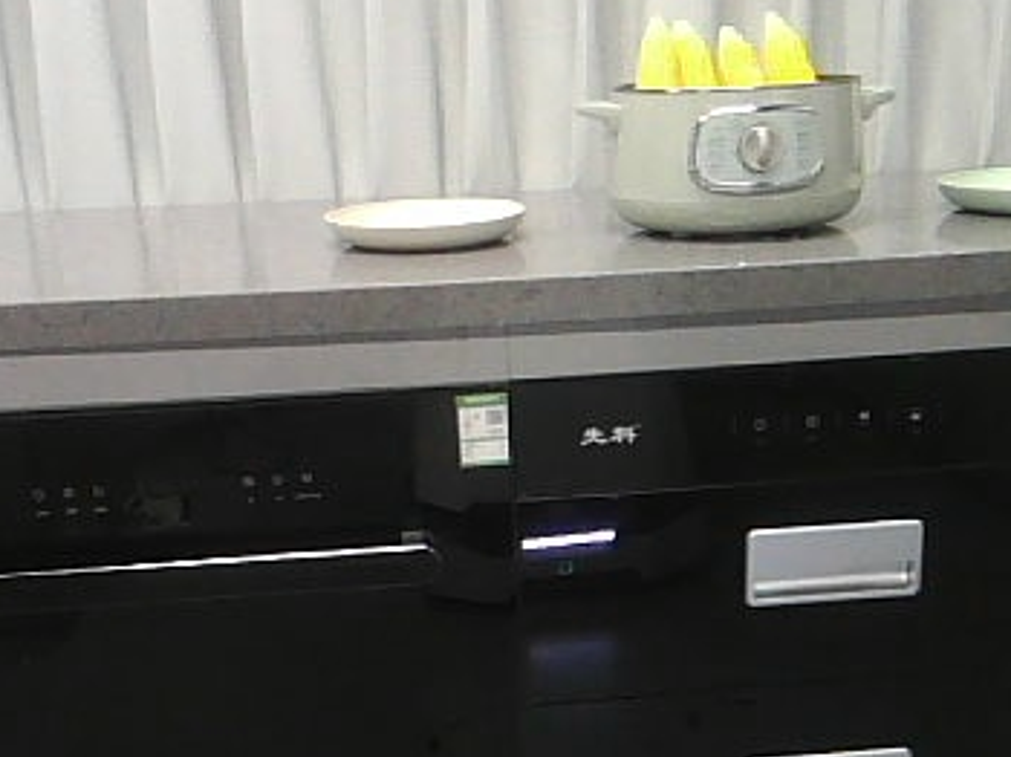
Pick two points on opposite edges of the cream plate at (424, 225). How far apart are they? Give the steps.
Actual size ≈ 16.9 cm
Endpoints: (333, 225), (512, 225)
Size in the image = 512 − 333 = 179 px
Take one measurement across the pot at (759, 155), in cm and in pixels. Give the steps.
Actual size ≈ 23.0 cm
Endpoints: (613, 164), (862, 150)
Size in the image = √((862 − 613)² + (164 − 150)²) = 249 px
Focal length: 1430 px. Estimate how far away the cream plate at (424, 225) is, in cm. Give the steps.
Depth = focal length × actual size / size in the image = 1430 × 16.9 / 179 = 135.0 cm
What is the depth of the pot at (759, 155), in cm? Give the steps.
Depth = focal length × actual size / size in the image = 1430 × 23.0 / 249 = 132.1 cm
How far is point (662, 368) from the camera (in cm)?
125.2
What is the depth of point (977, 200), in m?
1.410
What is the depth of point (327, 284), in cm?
121.2
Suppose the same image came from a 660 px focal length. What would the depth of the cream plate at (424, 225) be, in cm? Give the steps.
Depth = focal length × actual size / size in the image = 660 × 16.9 / 179 = 62.3 cm
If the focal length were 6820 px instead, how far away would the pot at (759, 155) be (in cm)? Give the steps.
Depth = focal length × actual size / size in the image = 6820 × 23.0 / 249 = 630.0 cm
